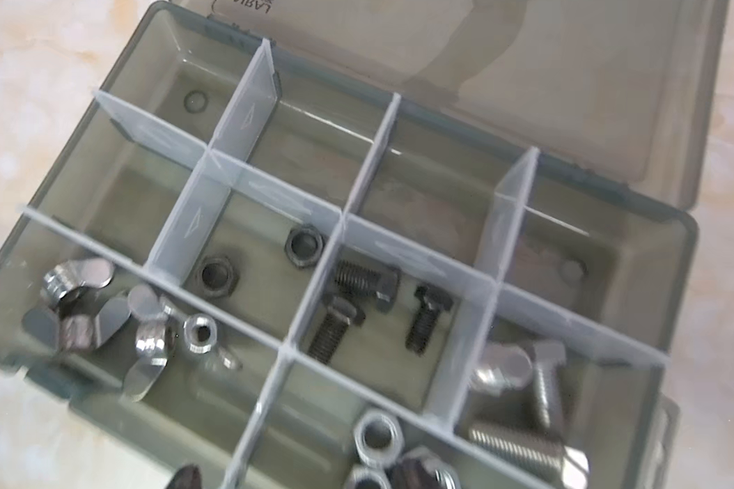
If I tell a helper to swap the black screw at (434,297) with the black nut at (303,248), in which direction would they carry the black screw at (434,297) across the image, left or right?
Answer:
left
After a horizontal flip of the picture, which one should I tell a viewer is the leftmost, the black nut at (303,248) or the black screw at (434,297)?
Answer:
the black screw
